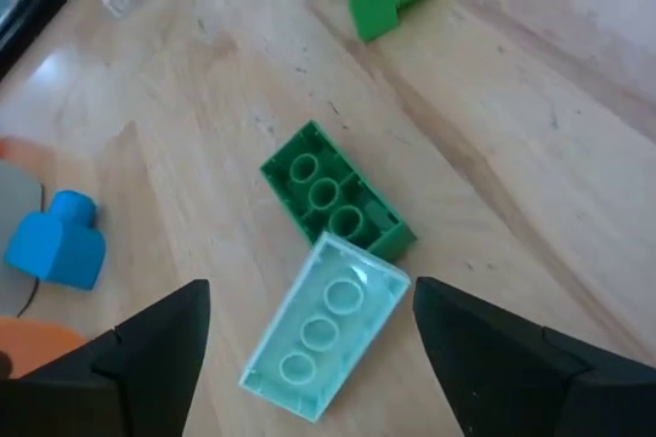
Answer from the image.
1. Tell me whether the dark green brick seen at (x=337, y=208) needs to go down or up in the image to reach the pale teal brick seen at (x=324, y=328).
down
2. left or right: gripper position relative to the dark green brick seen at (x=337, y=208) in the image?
left
